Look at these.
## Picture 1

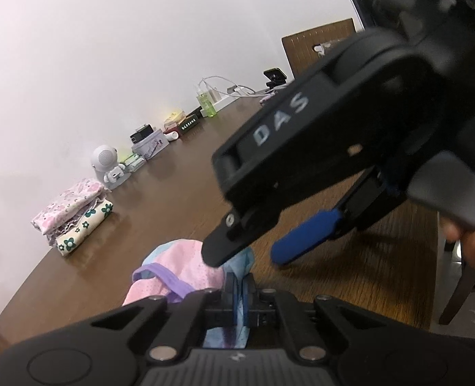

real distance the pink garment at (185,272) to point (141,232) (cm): 18.8
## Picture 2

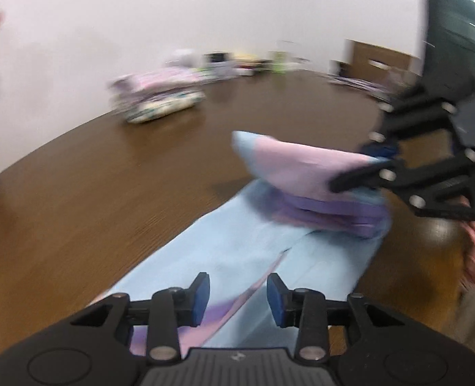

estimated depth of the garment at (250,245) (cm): 20.7
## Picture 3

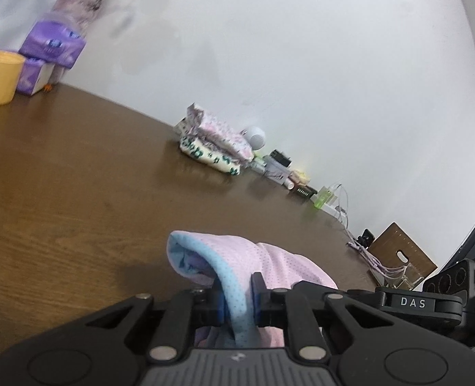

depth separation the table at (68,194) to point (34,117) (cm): 7.4
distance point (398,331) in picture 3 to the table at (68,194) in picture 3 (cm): 29.2
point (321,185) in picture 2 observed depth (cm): 19.3
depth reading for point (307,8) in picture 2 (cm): 109.2
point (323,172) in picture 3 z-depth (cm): 113.2
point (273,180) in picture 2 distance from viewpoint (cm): 22.0
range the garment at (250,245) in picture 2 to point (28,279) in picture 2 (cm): 23.0
